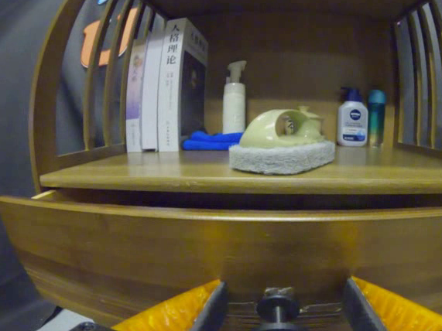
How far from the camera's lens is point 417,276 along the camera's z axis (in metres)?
0.11

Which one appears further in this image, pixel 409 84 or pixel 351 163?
pixel 409 84

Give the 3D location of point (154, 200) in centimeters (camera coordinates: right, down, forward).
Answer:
(-5.7, 3.2, 20.3)

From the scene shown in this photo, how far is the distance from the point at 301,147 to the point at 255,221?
9.9 centimetres

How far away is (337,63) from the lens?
1.536 ft

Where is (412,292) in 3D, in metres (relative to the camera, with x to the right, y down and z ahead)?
(0.131, 0.104, 0.115)

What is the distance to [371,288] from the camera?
0.10 meters

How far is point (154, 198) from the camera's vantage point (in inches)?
7.98

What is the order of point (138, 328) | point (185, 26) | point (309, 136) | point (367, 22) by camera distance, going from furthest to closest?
1. point (367, 22)
2. point (185, 26)
3. point (309, 136)
4. point (138, 328)

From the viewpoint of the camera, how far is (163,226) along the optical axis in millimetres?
143

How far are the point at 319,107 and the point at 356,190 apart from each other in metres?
0.39

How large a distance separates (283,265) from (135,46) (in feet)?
1.50

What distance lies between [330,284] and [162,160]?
23.9 centimetres

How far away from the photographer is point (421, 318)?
61 mm

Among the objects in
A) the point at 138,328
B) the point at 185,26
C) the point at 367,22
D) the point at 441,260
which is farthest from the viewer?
the point at 367,22

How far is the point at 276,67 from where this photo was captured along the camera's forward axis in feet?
1.65

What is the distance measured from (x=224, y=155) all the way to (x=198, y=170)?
0.10 metres

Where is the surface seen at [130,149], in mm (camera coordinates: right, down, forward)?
(-165, -36, 426)

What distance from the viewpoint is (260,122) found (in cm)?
21.2

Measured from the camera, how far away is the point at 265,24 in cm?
48.6

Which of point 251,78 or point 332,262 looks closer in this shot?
point 332,262

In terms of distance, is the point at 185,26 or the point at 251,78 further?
the point at 251,78

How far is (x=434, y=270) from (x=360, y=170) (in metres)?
0.12
